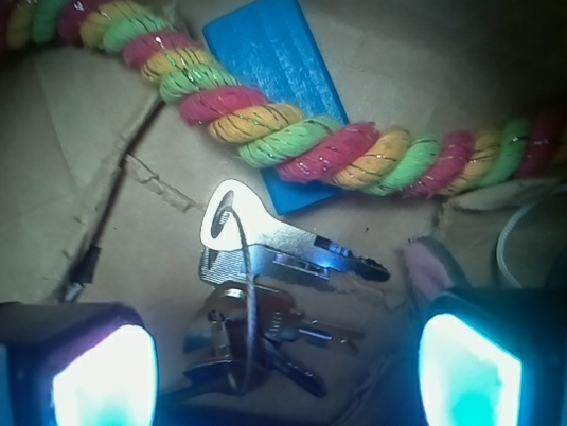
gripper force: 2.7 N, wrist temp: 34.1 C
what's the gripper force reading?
2.7 N
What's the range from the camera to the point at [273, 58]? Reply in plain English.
Seen from the camera, the point at [273, 58] lies at a depth of 3.9 in.
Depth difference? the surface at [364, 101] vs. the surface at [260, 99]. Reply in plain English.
From the camera, the surface at [364, 101] is more distant than the surface at [260, 99] by 1.0 in.
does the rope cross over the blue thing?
Yes, the rope lies across it.
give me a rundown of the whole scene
A multicolored twisted rope runs across the top of a brown, torn cardboard-like surface, lying over a blue rectangular block. Below it is a bunch of metal keys on a ring. Two brightly lit gripper fingers show at the bottom corners.
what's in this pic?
A wrist camera view of a bunch of keys, a colorful twisted rope and a blue rectangular block on a brown surface, with two glowing gripper fingers at the bottom.
